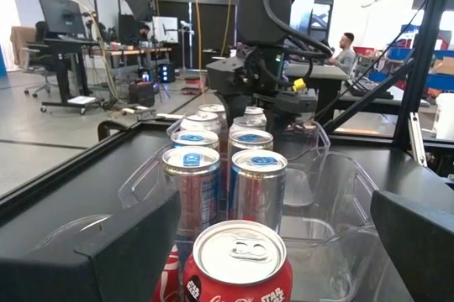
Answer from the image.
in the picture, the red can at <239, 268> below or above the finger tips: below
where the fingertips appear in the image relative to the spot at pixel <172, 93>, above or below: below
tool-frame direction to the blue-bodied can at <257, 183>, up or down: down
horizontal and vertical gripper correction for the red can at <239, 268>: left by 2.0 cm / down by 5.1 cm
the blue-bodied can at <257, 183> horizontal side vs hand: left
